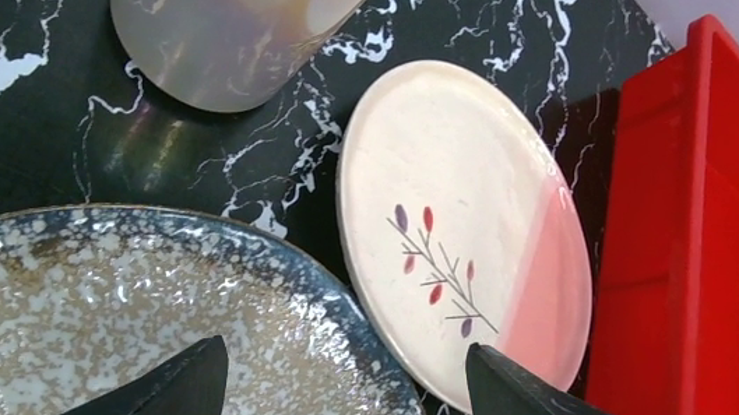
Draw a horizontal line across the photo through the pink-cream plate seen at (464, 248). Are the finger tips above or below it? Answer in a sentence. In the photo, the finger tips are below the pink-cream plate seen at (464, 248).
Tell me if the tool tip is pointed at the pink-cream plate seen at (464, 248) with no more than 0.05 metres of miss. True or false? False
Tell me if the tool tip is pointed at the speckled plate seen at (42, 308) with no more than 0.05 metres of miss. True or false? False
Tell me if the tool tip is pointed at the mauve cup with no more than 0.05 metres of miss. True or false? False
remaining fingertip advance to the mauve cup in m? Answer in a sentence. In the gripper's forward direction, the gap from the tips to the mauve cup measures 0.112 metres.
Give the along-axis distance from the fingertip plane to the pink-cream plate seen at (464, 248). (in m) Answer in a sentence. The axial distance from the jaws to the pink-cream plate seen at (464, 248) is 0.131 metres.
